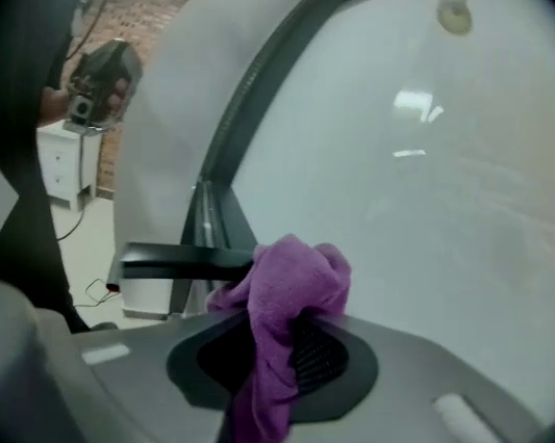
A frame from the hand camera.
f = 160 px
farther from camera: pixel (x=319, y=317) than pixel (x=328, y=354)? Return a boolean.
Answer:
true
camera distance: pixel (x=303, y=173) less than pixel (x=293, y=314)? Return a boolean.
Answer:
false
how far is it pixel (x=413, y=300) to pixel (x=319, y=317)
Measure in centimeters. No need to be exact.
Answer:
10
Which is at less depth: pixel (x=332, y=118) or pixel (x=413, y=300)?
Answer:
pixel (x=413, y=300)
Depth of pixel (x=221, y=318) from the viewer? Measure in centimeters. No need to be exact.
Answer:
7
